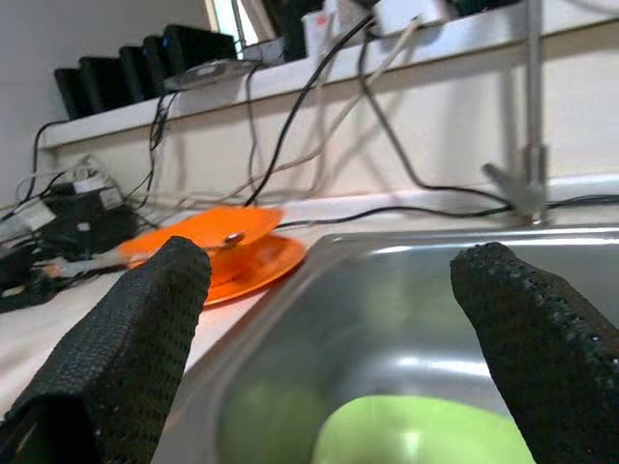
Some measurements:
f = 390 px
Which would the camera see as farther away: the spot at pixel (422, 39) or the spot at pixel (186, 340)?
the spot at pixel (422, 39)
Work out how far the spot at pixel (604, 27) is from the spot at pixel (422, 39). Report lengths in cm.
about 18.4 cm
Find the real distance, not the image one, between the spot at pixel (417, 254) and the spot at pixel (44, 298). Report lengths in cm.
about 50.0 cm
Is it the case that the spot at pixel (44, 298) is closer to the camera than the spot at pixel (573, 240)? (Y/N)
N
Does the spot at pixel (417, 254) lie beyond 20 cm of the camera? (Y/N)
Y
